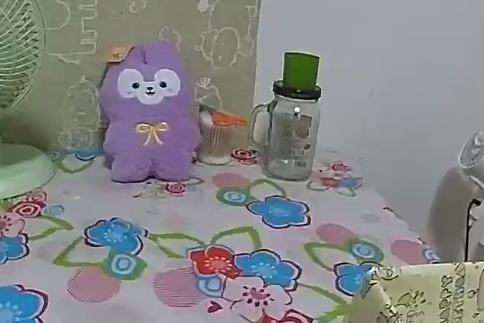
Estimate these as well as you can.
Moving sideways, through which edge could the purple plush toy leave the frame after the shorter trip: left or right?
left
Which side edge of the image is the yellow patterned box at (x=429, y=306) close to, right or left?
right
